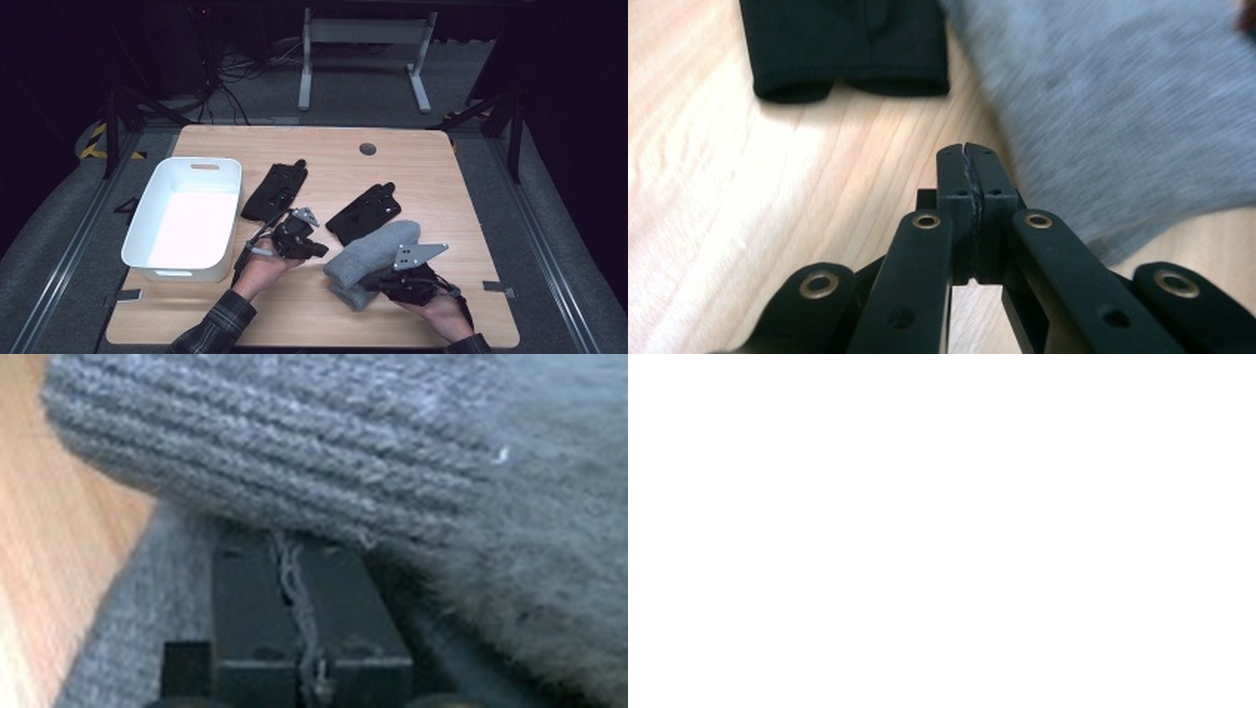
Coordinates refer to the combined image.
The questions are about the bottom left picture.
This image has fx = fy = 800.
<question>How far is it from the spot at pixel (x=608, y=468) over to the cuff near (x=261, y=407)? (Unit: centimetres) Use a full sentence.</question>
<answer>The cuff near (x=261, y=407) lies at a distance from the spot at pixel (x=608, y=468) of about 5 centimetres.</answer>
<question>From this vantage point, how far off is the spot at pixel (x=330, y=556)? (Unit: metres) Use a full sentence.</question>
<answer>In this image, the depth of the spot at pixel (x=330, y=556) is roughly 0.10 metres.</answer>
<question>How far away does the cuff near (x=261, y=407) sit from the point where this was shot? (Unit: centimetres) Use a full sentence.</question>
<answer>The z-distance from the camera to the cuff near (x=261, y=407) is 11 centimetres.</answer>
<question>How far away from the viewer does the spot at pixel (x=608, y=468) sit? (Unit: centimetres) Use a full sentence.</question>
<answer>The distance between the lens and the spot at pixel (x=608, y=468) is 10 centimetres.</answer>
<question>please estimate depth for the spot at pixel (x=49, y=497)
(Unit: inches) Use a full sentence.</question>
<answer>In this image, the depth of the spot at pixel (x=49, y=497) is roughly 8 inches.</answer>
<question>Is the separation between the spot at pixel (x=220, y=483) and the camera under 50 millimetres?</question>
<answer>no</answer>
